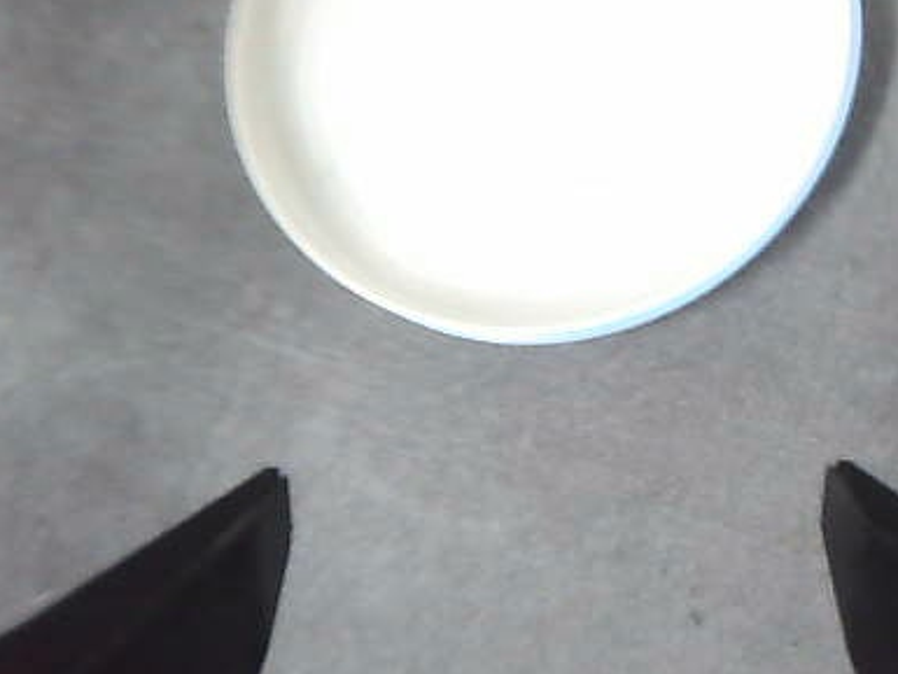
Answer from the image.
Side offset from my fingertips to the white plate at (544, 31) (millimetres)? Roughly 4 mm to the left.
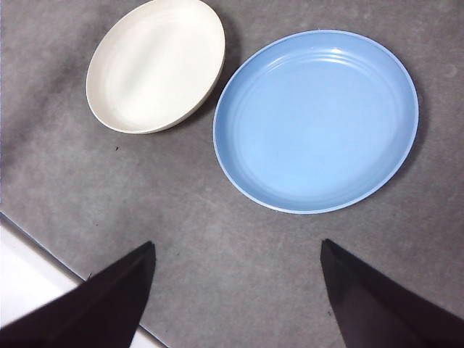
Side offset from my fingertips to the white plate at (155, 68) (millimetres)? Roughly 110 mm to the left.
